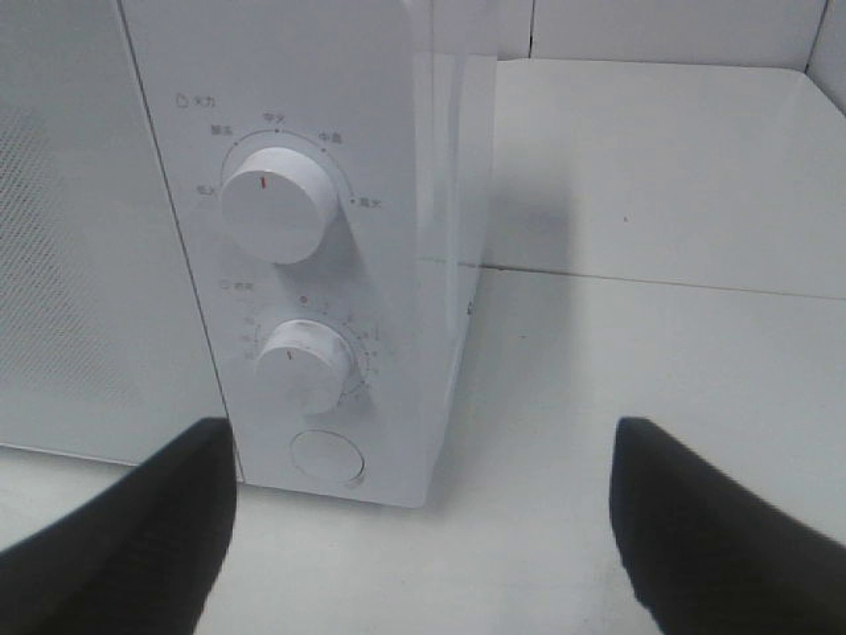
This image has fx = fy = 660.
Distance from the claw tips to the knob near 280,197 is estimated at 4.8 in.
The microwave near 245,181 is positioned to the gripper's left.
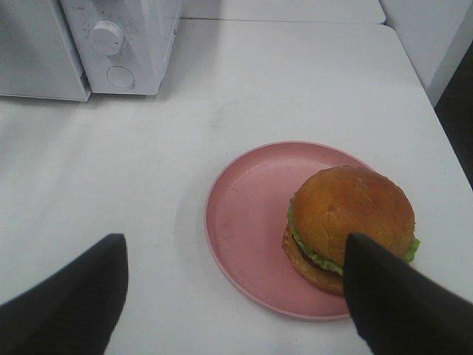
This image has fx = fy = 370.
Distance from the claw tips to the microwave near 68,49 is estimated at 17.5 in.
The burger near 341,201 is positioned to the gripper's right.
